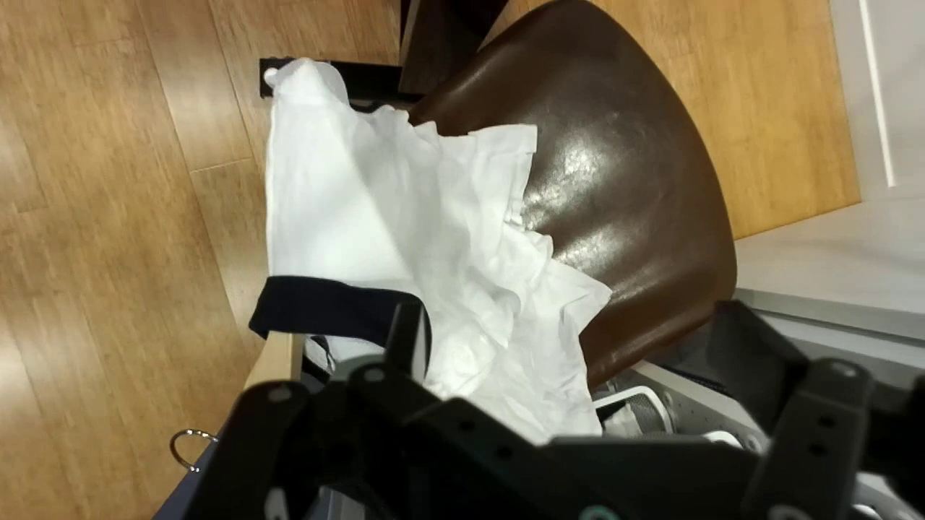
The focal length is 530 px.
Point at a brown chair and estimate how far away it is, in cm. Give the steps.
Pixel: (629, 166)
Endpoints: (497, 37), (694, 329)
Span in pixels = √((694 - 497)² + (329 - 37)²) = 352 px
Real span ≈ 53.8 cm
Depth = focal length × real span / span in pixels = 530 × 53.8 / 352 = 81.0 cm
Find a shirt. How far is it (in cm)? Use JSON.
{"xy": [347, 210], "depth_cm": 35.8}
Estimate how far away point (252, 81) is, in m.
1.129
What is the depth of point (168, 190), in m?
1.114
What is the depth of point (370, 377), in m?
0.114
